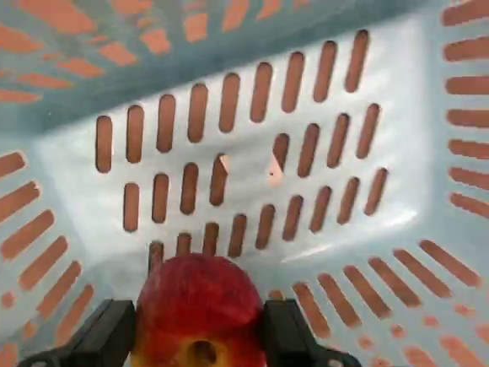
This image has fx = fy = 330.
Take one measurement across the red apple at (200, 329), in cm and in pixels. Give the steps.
Physical size ≈ 4.8 cm
Edges: (137, 329), (255, 329)
Size in the image = 255 - 137 = 118 px
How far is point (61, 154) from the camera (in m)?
0.22
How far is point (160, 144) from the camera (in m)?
0.22
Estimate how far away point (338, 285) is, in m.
0.23
